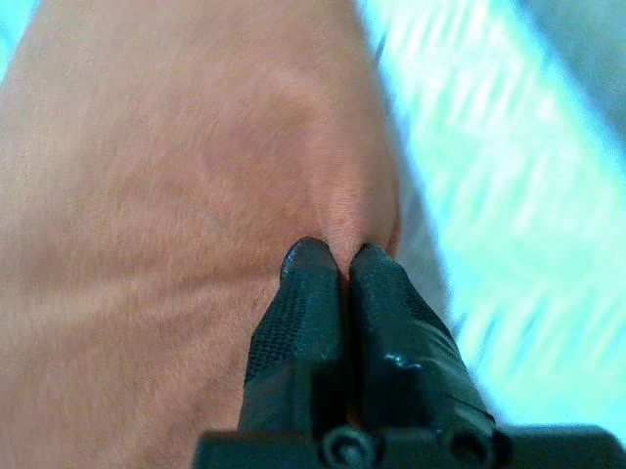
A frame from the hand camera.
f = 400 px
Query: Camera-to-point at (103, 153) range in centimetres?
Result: Looks like 11.7 cm.
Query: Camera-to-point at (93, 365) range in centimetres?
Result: Looks like 10.1 cm.
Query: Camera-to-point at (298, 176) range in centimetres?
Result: Looks like 10.4 cm.
